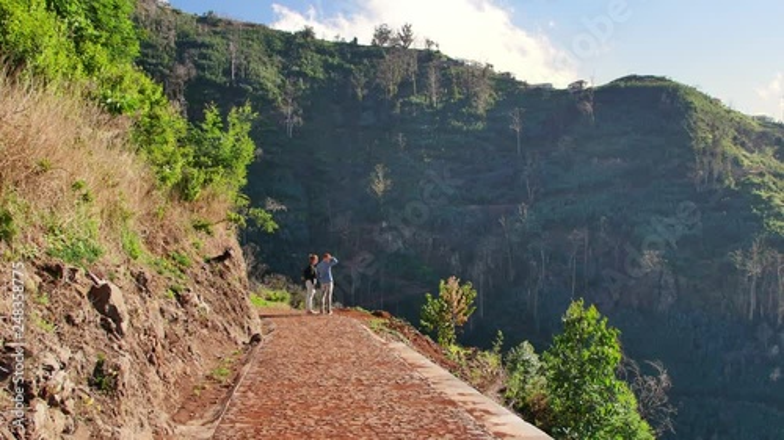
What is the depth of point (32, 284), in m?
4.285
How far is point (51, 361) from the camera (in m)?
3.737
